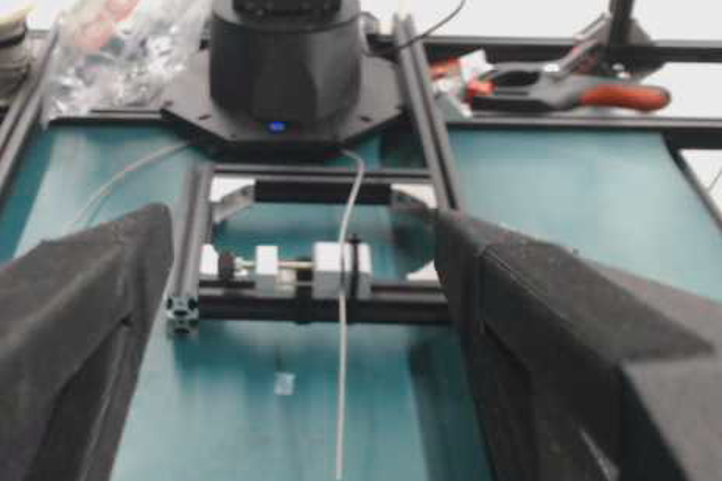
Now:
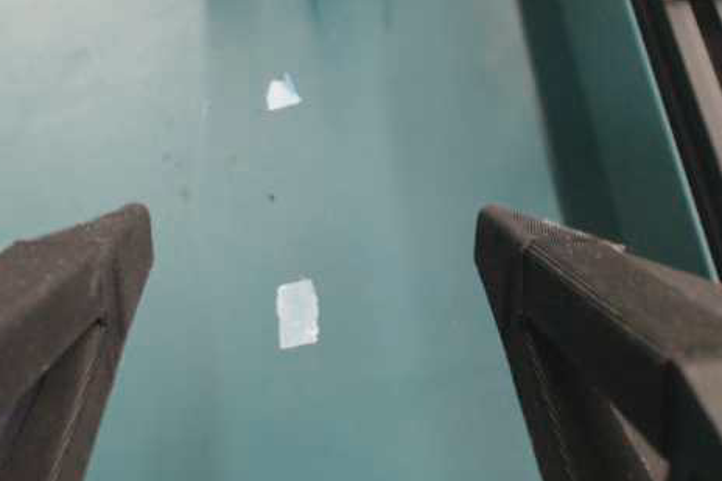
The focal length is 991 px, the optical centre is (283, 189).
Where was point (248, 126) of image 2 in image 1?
out of view
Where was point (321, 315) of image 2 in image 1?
out of view
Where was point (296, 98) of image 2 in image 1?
out of view
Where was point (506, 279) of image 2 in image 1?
on the gripper
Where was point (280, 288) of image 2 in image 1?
out of view
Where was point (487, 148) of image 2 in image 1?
out of view
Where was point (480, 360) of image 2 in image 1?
out of view
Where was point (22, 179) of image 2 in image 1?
out of view
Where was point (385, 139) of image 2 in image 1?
out of view
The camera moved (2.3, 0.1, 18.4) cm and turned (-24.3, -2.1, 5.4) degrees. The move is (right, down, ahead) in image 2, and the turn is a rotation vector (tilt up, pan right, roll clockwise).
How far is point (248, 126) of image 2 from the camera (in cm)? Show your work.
In image 1: out of view, so can't triangulate
Estimated depth ≈ 28.3 cm
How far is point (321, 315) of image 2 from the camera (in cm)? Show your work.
In image 1: out of view, so can't triangulate
Estimated depth ≈ 24.8 cm
